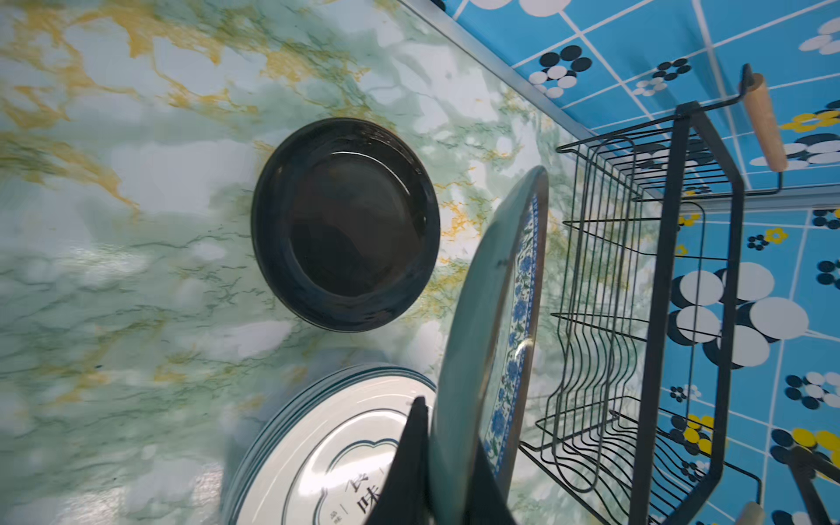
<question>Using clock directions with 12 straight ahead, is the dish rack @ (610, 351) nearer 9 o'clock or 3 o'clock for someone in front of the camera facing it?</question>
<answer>9 o'clock</answer>
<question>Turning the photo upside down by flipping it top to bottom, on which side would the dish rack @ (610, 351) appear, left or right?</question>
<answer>right</answer>
